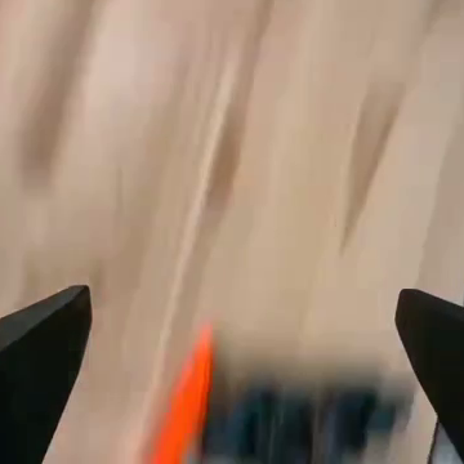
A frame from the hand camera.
TCP centering move for the chili:
left: 3 centimetres / down: 13 centimetres
end effector approach distance the chili:
11 centimetres
